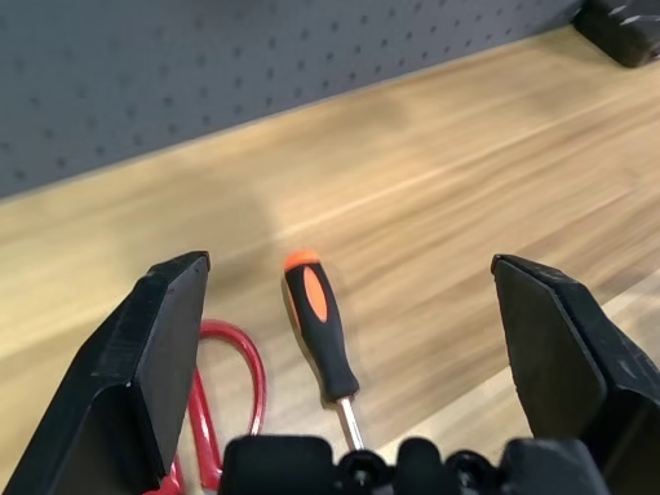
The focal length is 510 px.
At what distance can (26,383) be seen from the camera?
0.823ft

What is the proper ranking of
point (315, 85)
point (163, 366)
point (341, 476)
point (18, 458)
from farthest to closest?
point (315, 85) > point (18, 458) > point (163, 366) > point (341, 476)

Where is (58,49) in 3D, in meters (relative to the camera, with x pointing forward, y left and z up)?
(0.252, 0.139, 0.101)

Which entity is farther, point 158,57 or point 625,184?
point 625,184

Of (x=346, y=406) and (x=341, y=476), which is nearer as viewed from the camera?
(x=341, y=476)

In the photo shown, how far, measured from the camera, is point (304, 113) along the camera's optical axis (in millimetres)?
382

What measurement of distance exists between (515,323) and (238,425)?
182 mm

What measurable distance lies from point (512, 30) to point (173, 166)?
1.070 ft

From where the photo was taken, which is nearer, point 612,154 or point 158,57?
point 158,57

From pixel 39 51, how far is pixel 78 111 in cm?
4.3

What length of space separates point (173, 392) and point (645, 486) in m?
0.080

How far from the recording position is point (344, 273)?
12.26 inches

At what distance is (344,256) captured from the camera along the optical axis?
0.318m

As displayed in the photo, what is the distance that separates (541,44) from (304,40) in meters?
0.264

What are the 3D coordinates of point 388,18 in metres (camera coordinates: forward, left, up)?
(0.362, -0.041, 0.164)

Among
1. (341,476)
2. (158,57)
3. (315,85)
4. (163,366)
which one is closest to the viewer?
(341,476)

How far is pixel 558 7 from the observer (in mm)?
469

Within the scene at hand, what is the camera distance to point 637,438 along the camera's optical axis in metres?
0.076

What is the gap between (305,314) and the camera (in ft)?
0.906

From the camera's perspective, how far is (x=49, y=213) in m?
0.306

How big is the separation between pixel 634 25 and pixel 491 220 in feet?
0.887

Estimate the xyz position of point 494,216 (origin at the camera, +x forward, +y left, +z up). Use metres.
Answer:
(0.352, -0.112, 0.022)

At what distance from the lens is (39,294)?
0.911 ft
